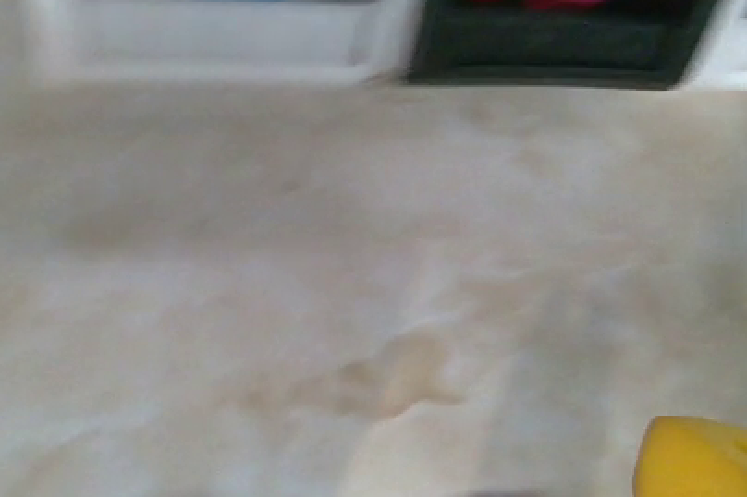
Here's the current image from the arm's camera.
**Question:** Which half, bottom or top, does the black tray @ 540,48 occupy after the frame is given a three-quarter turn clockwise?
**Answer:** top

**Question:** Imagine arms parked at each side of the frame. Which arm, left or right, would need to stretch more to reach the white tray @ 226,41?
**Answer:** right

